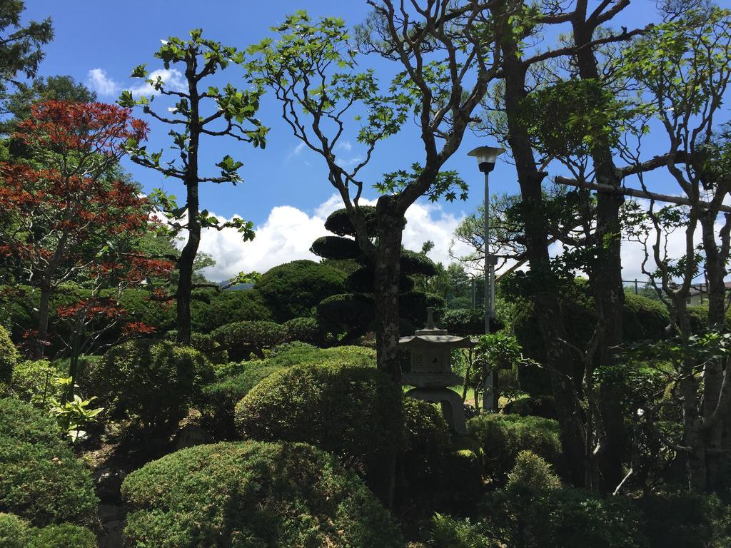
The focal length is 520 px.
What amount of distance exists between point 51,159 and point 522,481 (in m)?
9.95

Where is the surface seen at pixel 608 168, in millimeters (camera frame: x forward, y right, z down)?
(5438, 2542, -1101)

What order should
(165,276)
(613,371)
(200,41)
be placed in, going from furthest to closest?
1. (165,276)
2. (200,41)
3. (613,371)

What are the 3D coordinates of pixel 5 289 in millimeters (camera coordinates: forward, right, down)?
(8648, -5990, 255)

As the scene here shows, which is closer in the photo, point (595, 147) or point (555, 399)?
point (595, 147)

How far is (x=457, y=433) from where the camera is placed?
5.89m

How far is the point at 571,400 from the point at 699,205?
2.38 m

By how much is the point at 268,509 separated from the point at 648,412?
10.5 feet

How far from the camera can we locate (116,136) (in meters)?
7.92

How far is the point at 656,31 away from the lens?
448 centimetres

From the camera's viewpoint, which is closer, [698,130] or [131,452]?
[698,130]

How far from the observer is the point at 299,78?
6.24 m

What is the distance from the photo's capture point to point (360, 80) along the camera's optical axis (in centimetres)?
631

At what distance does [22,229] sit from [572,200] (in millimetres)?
8955

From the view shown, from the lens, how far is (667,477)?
5.16 m

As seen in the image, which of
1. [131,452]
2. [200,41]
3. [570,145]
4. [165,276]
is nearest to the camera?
[570,145]

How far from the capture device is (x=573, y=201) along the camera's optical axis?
5.47 metres

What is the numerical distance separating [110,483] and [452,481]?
10.6ft

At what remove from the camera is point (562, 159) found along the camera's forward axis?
203 inches

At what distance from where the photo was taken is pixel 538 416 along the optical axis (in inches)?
297

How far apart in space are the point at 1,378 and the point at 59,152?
4.37 m

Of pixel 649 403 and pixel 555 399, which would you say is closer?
pixel 649 403

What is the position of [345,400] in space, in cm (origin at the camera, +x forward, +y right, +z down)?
(407, -16, 99)
